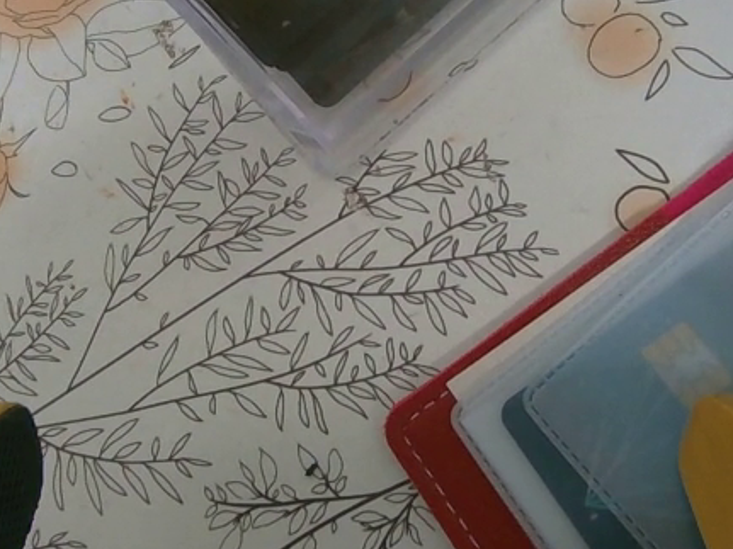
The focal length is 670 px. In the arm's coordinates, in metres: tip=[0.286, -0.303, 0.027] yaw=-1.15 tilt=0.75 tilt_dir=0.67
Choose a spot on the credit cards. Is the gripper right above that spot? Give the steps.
Credit cards: at (609, 432)
Going straight down, the gripper lands at: (387, 422)
Offset right in the image ~ 0.035 m
Offset up in the image ~ -0.001 m
Image right, in the arm's axes = (cos(yaw), sin(yaw)) = (cos(-1.15), sin(-1.15)) = (0.408, -0.913)
Image up, in the arm's axes = (-sin(yaw), cos(yaw)) = (0.913, 0.408)
Move = offset right * image right + offset up * image up = 0.035 * (0.408, -0.913) + (-0.001) * (0.913, 0.408) = (0.013, -0.032) m
New position = tip + move = (0.286, -0.303) + (0.013, -0.032) = (0.299, -0.335) m
Distance to move = sqrt(0.013**2 + (-0.032)**2) = 0.035 m
Lined up (within 0.02 m)? 0.035 >= 0.02, so no
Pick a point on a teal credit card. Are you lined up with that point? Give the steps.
Teal credit card: at (660, 458)
Going straight down, the gripper lands at: (387, 422)
Offset right in the image ~ 0.041 m
Offset up in the image ~ -0.004 m
Image right, in the arm's axes = (cos(yaw), sin(yaw)) = (cos(-1.15), sin(-1.15)) = (0.408, -0.913)
Image up, in the arm's axes = (-sin(yaw), cos(yaw)) = (0.913, 0.408)
Move = offset right * image right + offset up * image up = 0.041 * (0.408, -0.913) + (-0.004) * (0.913, 0.408) = (0.013, -0.039) m
New position = tip + move = (0.286, -0.303) + (0.013, -0.039) = (0.299, -0.342) m
Distance to move = sqrt(0.013**2 + (-0.039)**2) = 0.041 m
Lined up (within 0.02 m)? 0.041 >= 0.02, so no
